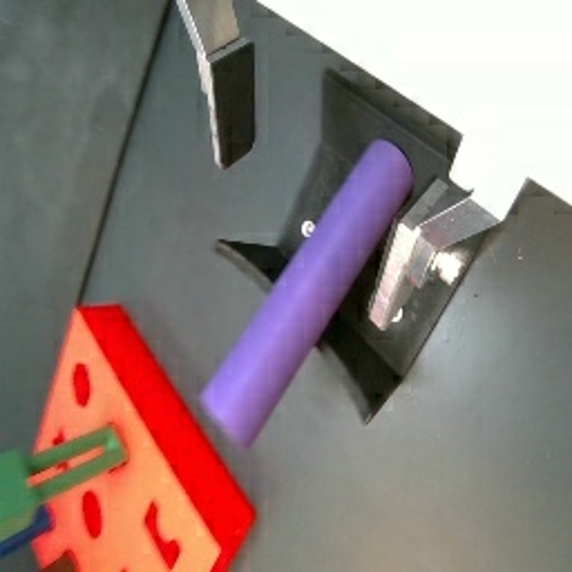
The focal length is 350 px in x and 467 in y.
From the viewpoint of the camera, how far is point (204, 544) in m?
0.265

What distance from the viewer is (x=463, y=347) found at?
0.216 metres

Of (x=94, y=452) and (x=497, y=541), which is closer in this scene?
(x=497, y=541)

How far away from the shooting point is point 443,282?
215mm

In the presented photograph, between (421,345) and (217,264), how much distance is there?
0.180 meters

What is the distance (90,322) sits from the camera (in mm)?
348

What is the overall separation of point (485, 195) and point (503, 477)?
0.172 metres

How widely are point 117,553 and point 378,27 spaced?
0.378 meters

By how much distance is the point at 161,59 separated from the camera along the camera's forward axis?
1.150 feet

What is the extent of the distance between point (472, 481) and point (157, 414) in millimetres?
250

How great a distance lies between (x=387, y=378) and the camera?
0.213 m

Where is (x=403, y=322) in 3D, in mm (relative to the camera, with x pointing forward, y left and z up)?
(227, -81, -17)

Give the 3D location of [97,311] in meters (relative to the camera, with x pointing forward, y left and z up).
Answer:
(0.364, 0.190, -0.018)

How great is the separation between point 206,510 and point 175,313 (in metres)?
0.141

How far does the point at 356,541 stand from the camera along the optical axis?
0.254 m

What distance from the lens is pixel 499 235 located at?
0.205 m

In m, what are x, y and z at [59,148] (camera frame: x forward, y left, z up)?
(0.363, 0.230, 0.110)

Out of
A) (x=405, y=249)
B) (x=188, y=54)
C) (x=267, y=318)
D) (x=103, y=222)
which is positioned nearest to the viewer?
(x=405, y=249)

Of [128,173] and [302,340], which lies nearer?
[302,340]

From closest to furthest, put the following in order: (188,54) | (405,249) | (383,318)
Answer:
(405,249) < (383,318) < (188,54)

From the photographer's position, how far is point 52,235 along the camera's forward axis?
0.393m

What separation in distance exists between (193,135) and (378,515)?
28.7 centimetres
